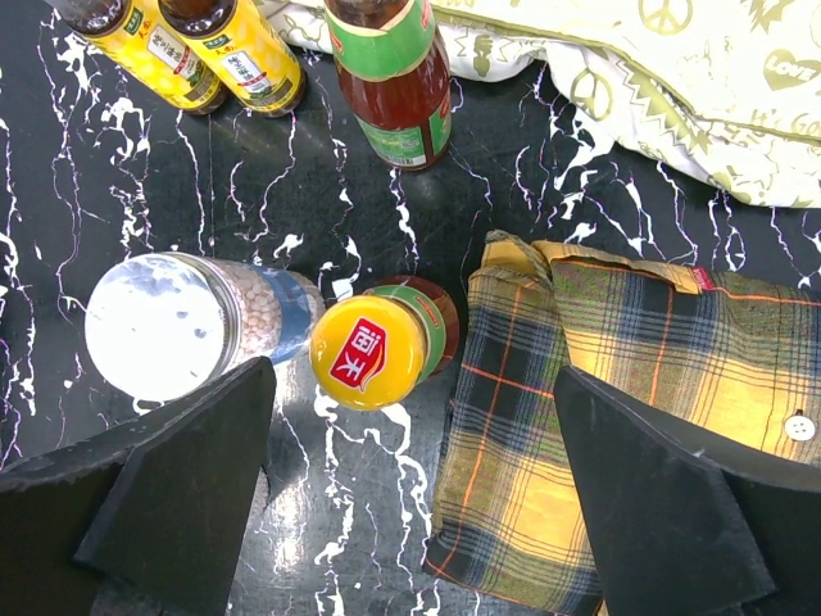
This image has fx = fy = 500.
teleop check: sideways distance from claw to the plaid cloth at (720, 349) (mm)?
164 millimetres to the right

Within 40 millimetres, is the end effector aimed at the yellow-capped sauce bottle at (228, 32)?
no

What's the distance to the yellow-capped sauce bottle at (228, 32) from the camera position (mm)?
237 millimetres

